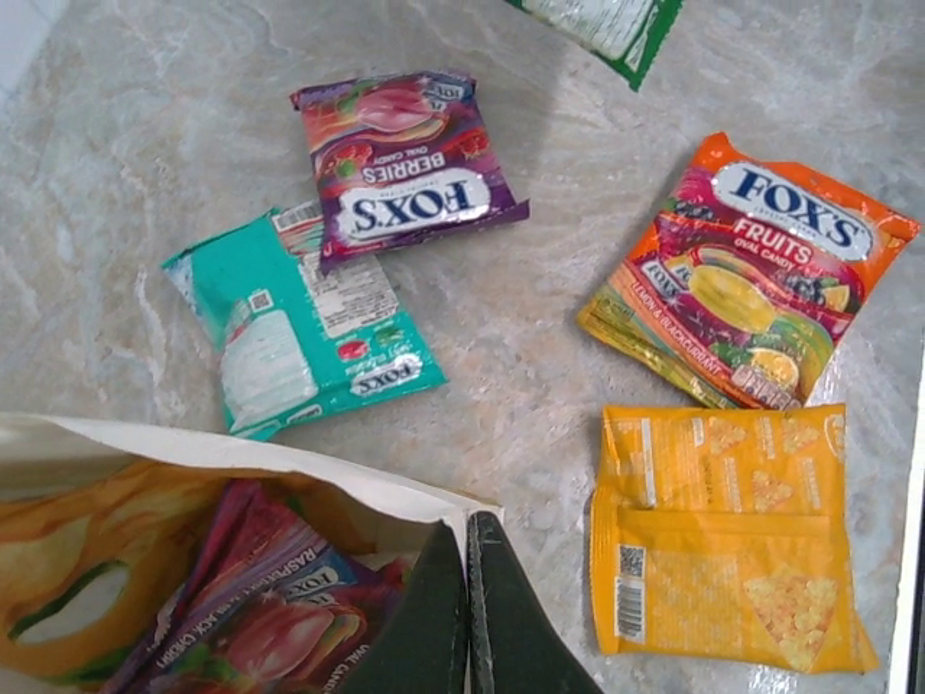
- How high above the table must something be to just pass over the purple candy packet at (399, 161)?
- 0.044 m.
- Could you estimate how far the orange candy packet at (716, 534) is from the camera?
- 0.284 m.
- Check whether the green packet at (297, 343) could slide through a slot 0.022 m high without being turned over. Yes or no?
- No.
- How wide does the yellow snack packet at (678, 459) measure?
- 0.052 m.
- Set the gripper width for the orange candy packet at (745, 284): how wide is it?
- 0.125 m.
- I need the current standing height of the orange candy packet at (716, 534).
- 0.033 m.
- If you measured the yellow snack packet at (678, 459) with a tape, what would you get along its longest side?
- 0.120 m.
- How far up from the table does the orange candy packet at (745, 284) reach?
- 0.025 m.
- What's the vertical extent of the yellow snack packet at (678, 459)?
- 0.033 m.
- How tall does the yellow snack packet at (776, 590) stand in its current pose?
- 0.032 m.
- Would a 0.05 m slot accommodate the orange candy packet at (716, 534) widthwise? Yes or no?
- No.
